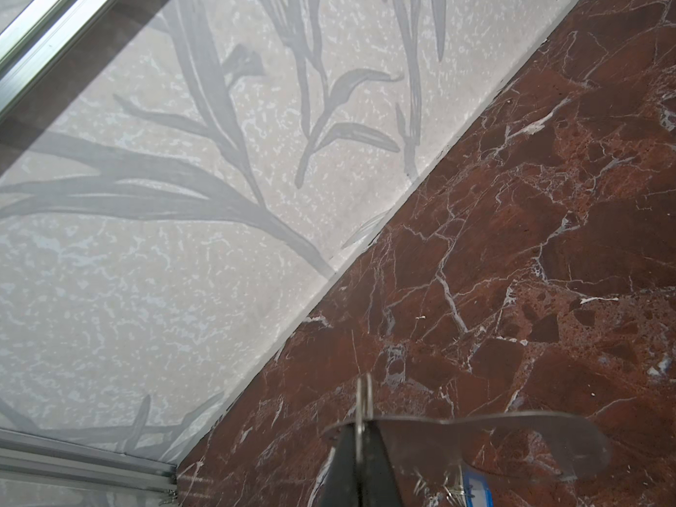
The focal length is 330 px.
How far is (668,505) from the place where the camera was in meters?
0.186

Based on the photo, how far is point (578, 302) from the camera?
0.277 m

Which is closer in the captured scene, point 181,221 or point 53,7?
point 53,7

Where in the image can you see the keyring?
(554, 446)

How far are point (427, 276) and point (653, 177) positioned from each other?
0.781 ft

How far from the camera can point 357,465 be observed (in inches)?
2.98

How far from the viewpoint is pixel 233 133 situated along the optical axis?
16.12 inches

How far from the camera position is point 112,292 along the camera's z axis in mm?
417

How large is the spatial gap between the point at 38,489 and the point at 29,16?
0.479m

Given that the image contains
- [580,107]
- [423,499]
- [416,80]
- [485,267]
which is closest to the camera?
[423,499]

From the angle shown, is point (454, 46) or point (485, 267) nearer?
point (485, 267)

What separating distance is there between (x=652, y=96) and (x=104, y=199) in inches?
23.99

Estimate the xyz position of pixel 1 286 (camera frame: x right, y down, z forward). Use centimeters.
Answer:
(-34.9, 3.3, 37.0)

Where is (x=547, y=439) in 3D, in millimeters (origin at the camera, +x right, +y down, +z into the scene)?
(158, 131, 234)

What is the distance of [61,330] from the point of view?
0.408 meters

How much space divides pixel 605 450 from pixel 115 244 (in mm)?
498

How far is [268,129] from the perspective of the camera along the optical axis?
424mm

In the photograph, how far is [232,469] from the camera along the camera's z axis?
1.419ft
